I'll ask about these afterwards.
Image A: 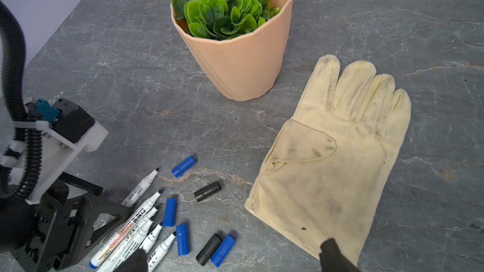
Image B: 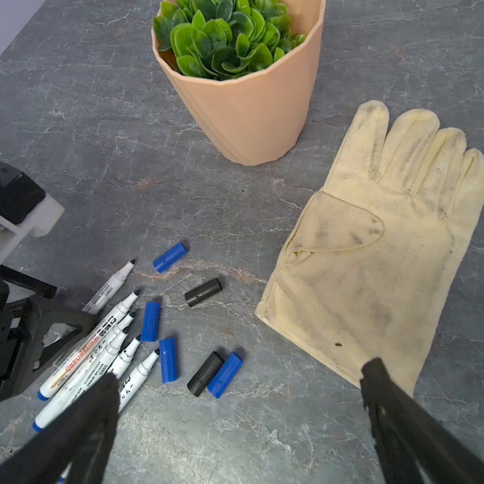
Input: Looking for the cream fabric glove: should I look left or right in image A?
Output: Right.
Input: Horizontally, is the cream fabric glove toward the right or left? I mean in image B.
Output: Right.
